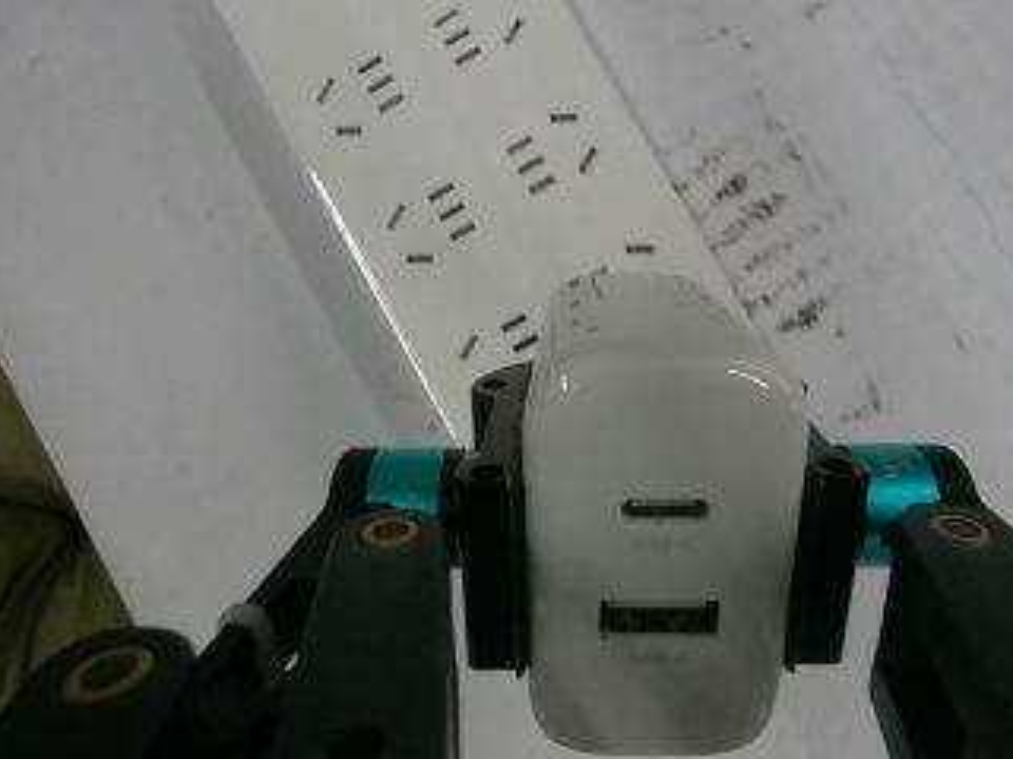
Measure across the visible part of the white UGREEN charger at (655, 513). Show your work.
Actual size: about 3.0 cm
Edge pixels: (527, 513), (796, 513)
Size in pixels = 796 - 527 = 269 px
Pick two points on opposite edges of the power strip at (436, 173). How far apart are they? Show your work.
Actual size: about 8.5 cm
Edge pixels: (340, 227), (609, 79)
Size in pixels = sqrt((609 - 340)^2 + (227 - 79)^2) = 307 px
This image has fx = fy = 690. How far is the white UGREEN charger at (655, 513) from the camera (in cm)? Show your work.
Distance = focal length * actual size / size in pixels = 690 * 3.0 / 269 = 7.7 cm
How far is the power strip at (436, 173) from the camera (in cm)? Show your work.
Distance = focal length * actual size / size in pixels = 690 * 8.5 / 307 = 19.1 cm
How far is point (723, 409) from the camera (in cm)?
7.2
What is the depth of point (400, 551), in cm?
6.8
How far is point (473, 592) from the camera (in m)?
0.080
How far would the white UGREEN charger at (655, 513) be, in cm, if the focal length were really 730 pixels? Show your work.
Distance = focal length * actual size / size in pixels = 730 * 3.0 / 269 = 8.1 cm
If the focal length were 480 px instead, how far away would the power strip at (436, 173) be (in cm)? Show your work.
Distance = focal length * actual size / size in pixels = 480 * 8.5 / 307 = 13.3 cm
